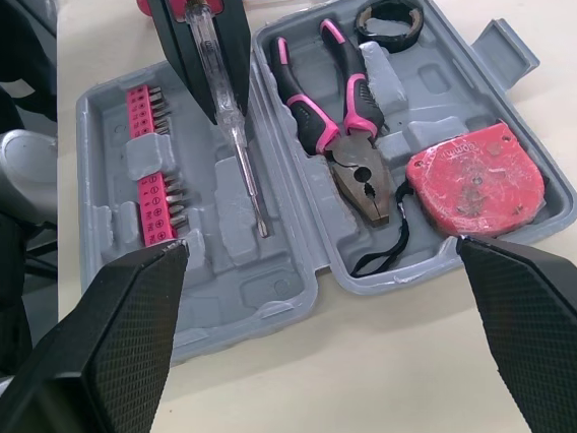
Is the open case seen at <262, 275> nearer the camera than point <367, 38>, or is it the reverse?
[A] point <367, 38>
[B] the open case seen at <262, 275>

[B]

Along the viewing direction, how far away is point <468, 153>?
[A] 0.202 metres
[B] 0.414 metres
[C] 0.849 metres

[A]

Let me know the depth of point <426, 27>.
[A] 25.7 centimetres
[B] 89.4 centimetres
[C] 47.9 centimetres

[A]

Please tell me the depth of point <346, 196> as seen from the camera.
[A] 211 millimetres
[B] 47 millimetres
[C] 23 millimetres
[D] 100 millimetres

[A]

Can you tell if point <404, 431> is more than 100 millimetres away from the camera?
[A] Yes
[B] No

[A]

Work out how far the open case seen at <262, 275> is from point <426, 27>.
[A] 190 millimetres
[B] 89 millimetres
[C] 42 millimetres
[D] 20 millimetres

[A]

